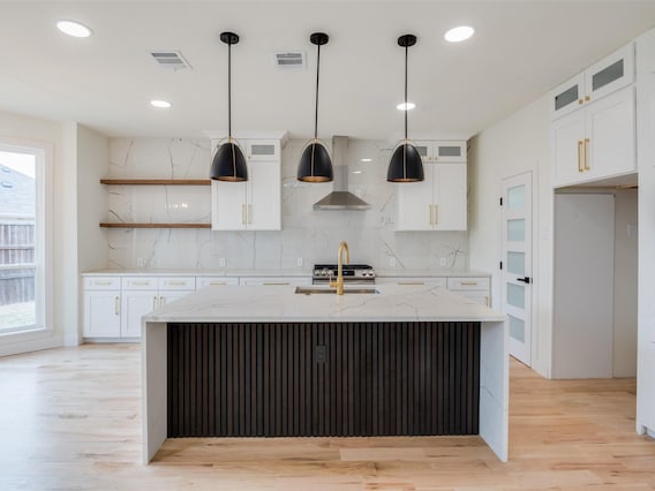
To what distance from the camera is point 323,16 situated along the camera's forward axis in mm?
2260

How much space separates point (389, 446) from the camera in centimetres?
230

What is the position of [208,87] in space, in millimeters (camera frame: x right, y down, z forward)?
(-1051, -1395, 3272)

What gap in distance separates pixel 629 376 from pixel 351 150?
383 cm

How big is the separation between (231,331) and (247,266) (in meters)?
2.71

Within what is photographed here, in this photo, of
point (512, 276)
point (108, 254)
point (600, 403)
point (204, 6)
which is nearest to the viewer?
point (204, 6)

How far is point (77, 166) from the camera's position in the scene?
4.34m

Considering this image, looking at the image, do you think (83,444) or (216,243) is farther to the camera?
(216,243)

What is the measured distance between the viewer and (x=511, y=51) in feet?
8.78

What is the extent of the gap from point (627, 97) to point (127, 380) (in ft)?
14.6

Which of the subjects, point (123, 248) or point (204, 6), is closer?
point (204, 6)

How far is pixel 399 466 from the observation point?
2106 mm

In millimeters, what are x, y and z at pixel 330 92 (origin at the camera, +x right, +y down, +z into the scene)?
(24, -1385, 3392)

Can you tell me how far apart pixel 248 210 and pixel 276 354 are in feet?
8.66

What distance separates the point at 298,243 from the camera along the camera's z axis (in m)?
5.06

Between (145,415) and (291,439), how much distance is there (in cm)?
88

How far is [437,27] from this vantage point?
2.38 m

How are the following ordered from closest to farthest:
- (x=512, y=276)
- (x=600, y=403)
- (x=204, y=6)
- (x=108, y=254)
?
(x=204, y=6) → (x=600, y=403) → (x=512, y=276) → (x=108, y=254)

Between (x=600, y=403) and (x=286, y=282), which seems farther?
(x=286, y=282)

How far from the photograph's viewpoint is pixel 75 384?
3215mm

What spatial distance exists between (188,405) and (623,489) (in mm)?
2450

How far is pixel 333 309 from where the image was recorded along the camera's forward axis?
2.21m

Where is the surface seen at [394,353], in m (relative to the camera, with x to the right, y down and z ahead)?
(0.43, 0.69, 2.42)
